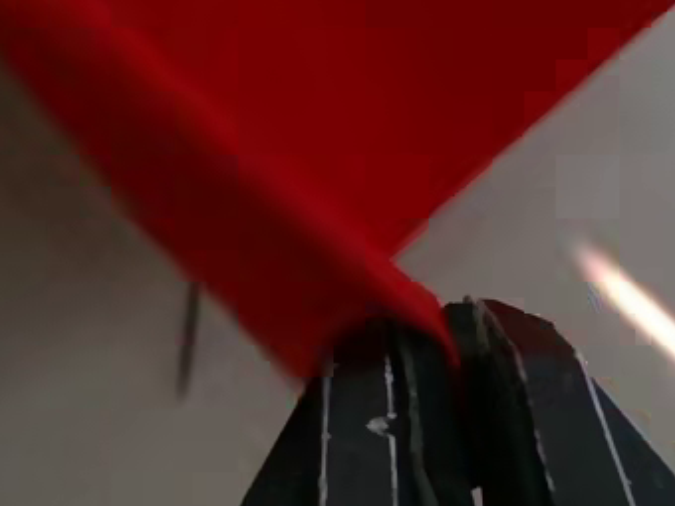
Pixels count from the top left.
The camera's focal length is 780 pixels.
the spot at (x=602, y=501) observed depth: 0.06 meters
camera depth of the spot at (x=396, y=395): 0.07 meters
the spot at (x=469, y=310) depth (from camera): 0.08 meters
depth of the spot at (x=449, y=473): 0.06 meters
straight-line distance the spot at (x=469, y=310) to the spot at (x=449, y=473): 0.02 meters
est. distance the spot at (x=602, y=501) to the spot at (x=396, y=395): 0.02 meters
